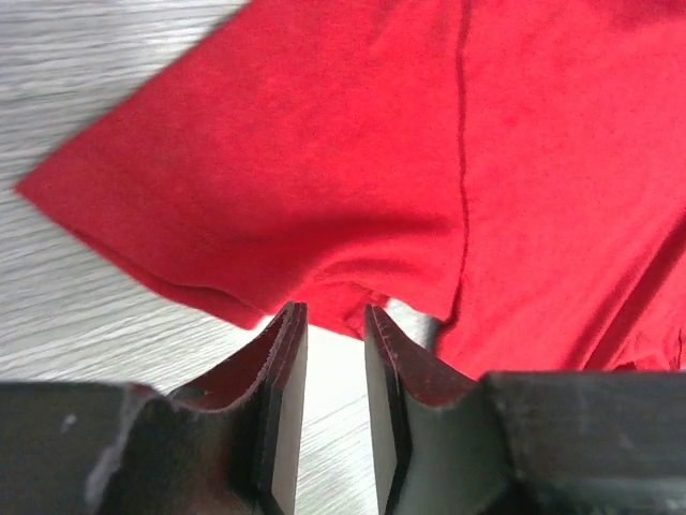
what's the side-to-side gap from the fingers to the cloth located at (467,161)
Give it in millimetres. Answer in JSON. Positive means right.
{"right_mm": 68}

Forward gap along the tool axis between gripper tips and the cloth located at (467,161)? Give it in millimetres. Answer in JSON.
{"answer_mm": 96}

